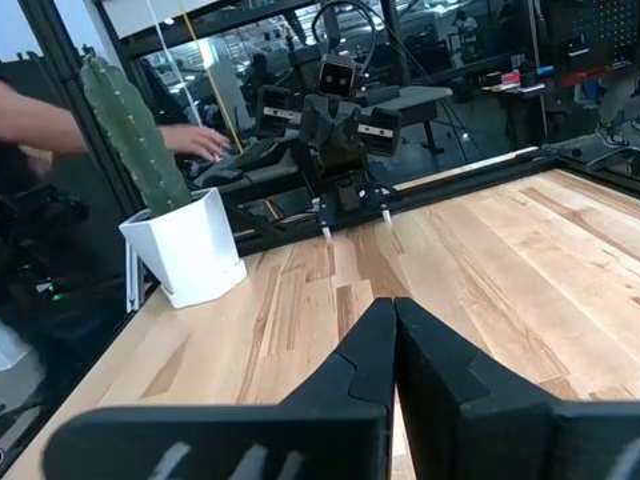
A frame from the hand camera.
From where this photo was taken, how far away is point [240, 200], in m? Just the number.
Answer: 1.130
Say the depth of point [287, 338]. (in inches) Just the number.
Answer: 18.7
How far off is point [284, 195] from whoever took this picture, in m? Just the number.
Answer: 1.151
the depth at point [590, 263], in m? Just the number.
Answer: 0.423
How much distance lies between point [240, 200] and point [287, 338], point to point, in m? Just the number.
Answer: 0.707
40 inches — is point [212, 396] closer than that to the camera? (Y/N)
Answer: Y.
